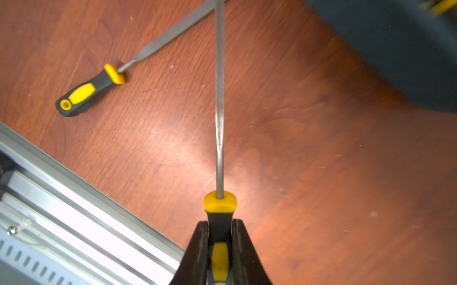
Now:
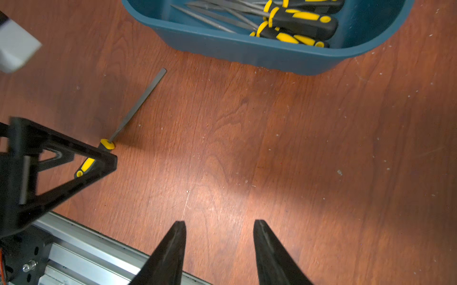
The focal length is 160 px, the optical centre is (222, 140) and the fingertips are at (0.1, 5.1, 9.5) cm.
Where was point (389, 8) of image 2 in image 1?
out of view
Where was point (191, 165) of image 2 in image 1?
[226, 149]
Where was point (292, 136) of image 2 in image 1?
[353, 163]
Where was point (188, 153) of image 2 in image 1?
[228, 132]
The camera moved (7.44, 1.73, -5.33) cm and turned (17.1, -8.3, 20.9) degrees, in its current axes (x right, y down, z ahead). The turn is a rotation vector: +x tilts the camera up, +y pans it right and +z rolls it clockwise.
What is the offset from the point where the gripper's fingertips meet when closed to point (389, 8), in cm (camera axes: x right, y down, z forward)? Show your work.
In image 1: out of view, so can't triangulate
Depth ≈ 12.6 cm
Right of the camera ≈ 13.2 cm
Down from the camera ≈ -9.7 cm
Offset = (right, down, depth) − fingertips = (13.2, -9.7, 12.6) − (0.1, 5.1, 9.5) = (13.1, -14.8, 3.1) cm
Is that point where the fingertips would close? no
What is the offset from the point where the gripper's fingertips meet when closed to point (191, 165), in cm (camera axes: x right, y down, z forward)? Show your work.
In image 1: (226, 149)
Lens distortion: small
Corrected for the turn = (226, 149) rotated by (-17.1, 8.3, -20.9) degrees = (262, 192)
Disparity in x = 262 − 191 = 71 px
Pixels from centre = 262 − 222 = 40 px
Depth = (focal length × move right − pixels from centre × move ahead) ÷ disparity = (160 × 7.44 − 40 × (-5.33)) ÷ 71 = (1190.4 − (-213.2)) ÷ 71 = 1403.6 ÷ 71 = 19.8 cm
Right of the camera ≈ -3.8 cm
Down from the camera ≈ 2.9 cm
Offset = (right, down, depth) − fingertips = (-3.8, 2.9, 19.8) − (0.1, 5.1, 9.5) = (-3.9, -2.2, 10.3) cm
Is that point where the fingertips would close? no
